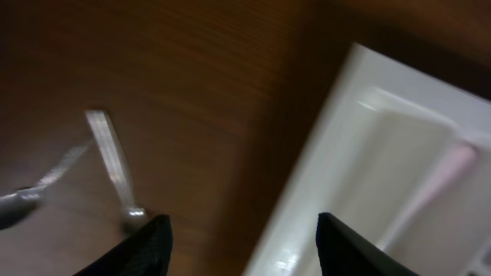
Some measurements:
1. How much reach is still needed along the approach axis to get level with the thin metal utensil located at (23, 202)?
121 mm
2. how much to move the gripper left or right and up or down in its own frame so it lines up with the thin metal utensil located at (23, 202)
222 mm to the left / 93 mm down
